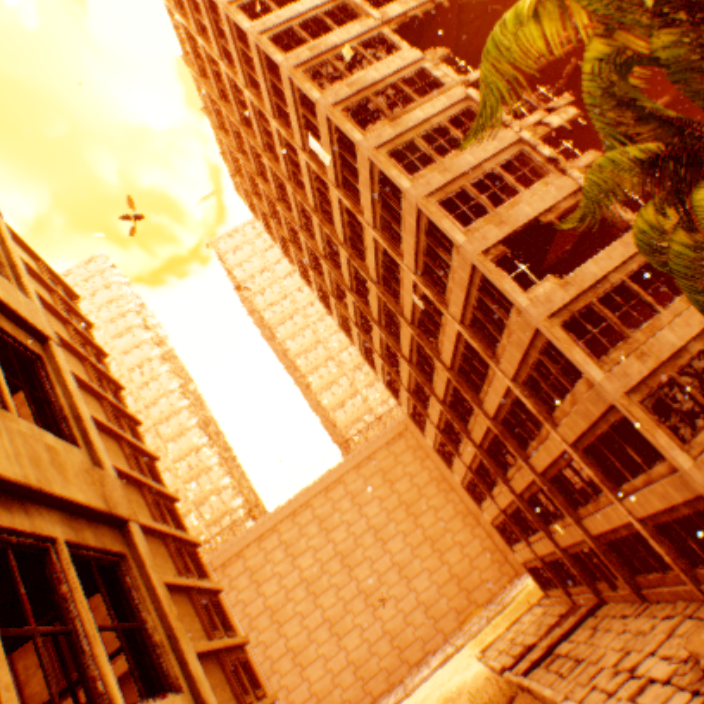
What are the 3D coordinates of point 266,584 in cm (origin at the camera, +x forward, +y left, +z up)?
(5724, 816, -2183)

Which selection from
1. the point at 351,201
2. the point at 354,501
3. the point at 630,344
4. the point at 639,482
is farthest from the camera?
the point at 354,501

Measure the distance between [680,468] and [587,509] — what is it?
8338mm

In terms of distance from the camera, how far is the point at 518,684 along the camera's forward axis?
86.5 feet

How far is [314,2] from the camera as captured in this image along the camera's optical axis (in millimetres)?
23982

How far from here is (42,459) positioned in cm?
566

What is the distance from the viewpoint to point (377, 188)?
21.8 metres

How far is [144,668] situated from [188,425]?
70.0m

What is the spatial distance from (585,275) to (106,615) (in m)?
19.1

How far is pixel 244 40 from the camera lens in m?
26.8

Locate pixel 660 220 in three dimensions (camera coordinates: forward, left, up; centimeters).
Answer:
(765, -443, 192)

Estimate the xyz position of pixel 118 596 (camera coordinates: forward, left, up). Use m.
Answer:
(6.80, 2.65, -2.71)

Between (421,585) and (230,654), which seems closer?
(230,654)

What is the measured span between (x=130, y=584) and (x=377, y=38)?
24697 mm

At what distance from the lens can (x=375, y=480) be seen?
60.2 meters

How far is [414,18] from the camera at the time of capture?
24341mm

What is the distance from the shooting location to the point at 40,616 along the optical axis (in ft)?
22.2

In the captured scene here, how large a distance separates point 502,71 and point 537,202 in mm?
10722

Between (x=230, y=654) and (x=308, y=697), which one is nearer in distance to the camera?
(x=230, y=654)

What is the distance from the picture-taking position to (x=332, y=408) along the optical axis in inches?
2881

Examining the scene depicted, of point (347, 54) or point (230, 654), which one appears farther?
point (230, 654)

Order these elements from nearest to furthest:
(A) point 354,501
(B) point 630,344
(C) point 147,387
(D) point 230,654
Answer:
(B) point 630,344 → (D) point 230,654 → (A) point 354,501 → (C) point 147,387

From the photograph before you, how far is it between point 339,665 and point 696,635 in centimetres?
4554
